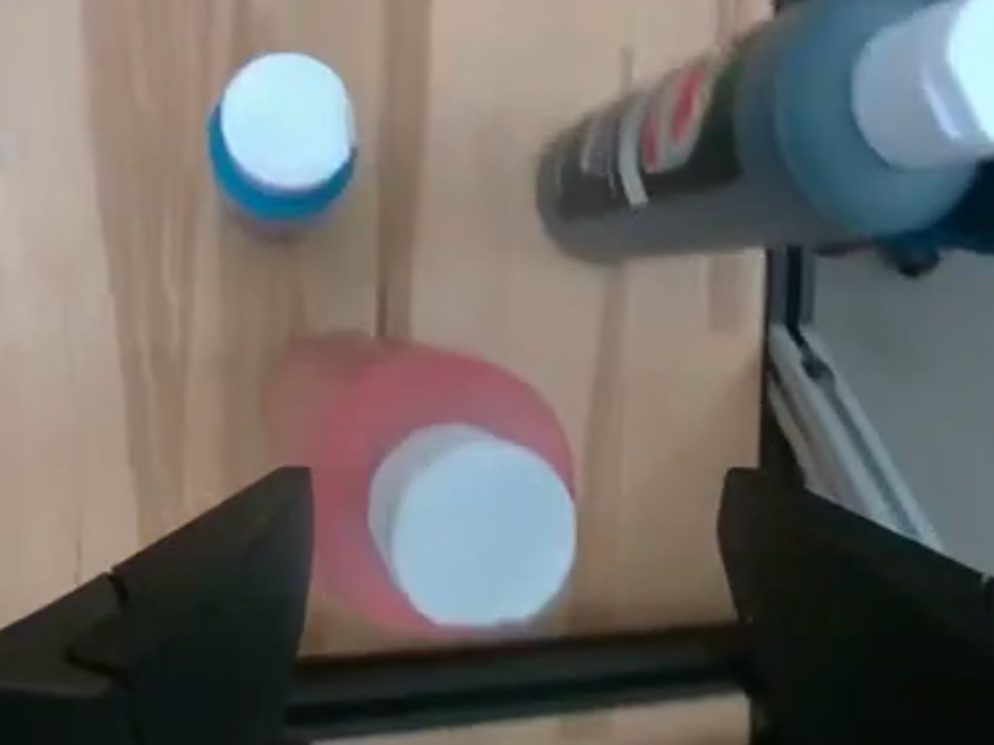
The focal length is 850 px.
[request] Need the left-right offset of the white cap seen at column 969, row 74 wrt the fingertips.
[A] left: 7.2 centimeters [B] right: 7.2 centimeters
[reply] [B] right: 7.2 centimeters
[request] How much further along its pointing direction must the tool tip go to reach the level of the white cap seen at column 969, row 74?
[A] 4.6 centimeters [B] 9.3 centimeters [C] 2.3 centimeters
[reply] [A] 4.6 centimeters
[request] State the up/down offset of the white cap seen at column 969, row 74 from the gripper's pointing line in the gripper frame.
[A] down: 5.2 centimeters [B] up: 5.2 centimeters
[reply] [B] up: 5.2 centimeters
